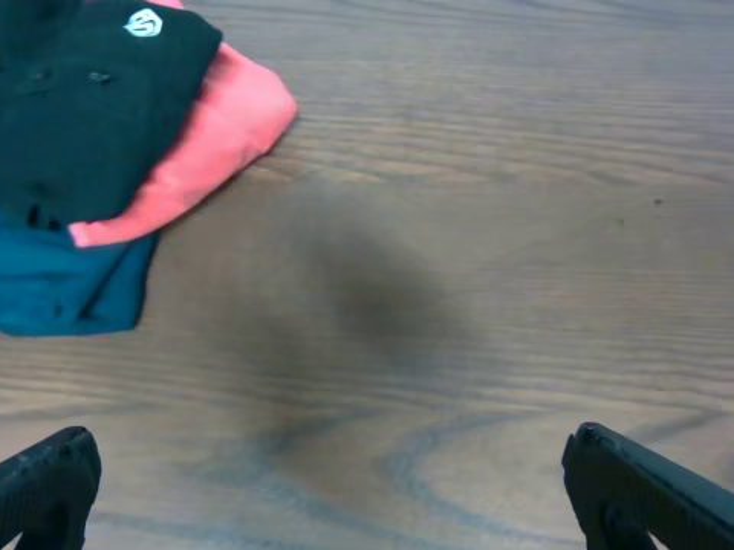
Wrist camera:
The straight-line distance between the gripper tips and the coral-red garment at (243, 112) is 327 mm.
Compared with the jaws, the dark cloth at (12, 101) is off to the left.
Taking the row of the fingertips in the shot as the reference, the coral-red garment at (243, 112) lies above it.
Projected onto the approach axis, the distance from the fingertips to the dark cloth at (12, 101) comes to 248 mm.
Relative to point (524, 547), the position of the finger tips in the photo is higher.
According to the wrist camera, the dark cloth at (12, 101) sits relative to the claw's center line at 35 mm up.
